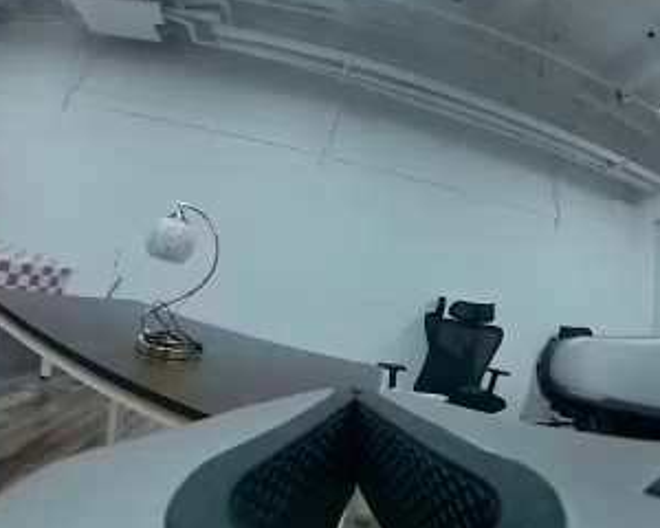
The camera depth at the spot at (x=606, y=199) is 2.9 metres.
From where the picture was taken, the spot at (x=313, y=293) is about 2.6 metres away.
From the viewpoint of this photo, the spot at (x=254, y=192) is 2.6 metres away.
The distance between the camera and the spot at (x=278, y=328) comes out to 2.5 metres.
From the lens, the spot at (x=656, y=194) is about 2.7 metres away.
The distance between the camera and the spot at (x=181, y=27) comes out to 2.4 metres.
